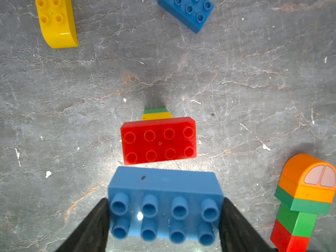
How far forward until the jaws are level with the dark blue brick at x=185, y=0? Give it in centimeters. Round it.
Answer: 17 centimeters.
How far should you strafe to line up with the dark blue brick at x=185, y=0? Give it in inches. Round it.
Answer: Right: 1 inch.
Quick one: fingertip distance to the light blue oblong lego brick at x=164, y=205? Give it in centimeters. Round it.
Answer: 1 centimeter.
